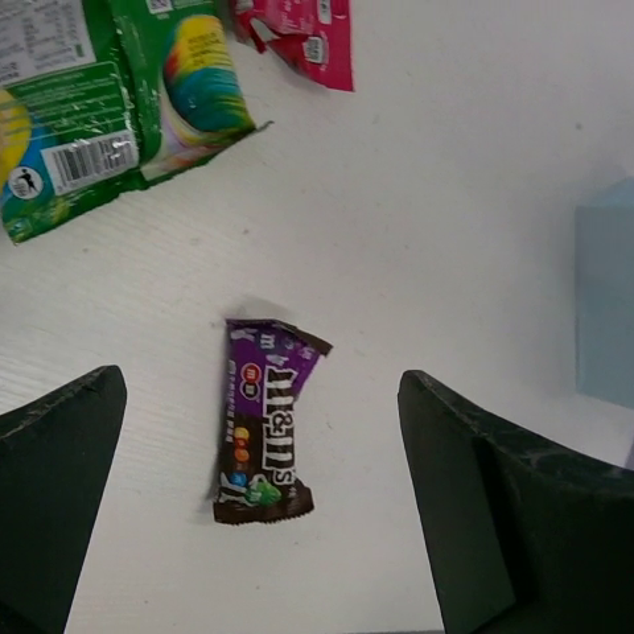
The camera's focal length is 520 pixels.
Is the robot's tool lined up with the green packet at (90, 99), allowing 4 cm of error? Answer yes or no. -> no
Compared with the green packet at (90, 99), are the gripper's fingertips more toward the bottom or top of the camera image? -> The gripper's fingertips are nearer the bottom of the camera image than the green packet at (90, 99).
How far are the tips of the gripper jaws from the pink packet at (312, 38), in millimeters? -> 217 mm, roughly.
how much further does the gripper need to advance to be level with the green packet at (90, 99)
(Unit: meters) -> That'd be 0.109 m.
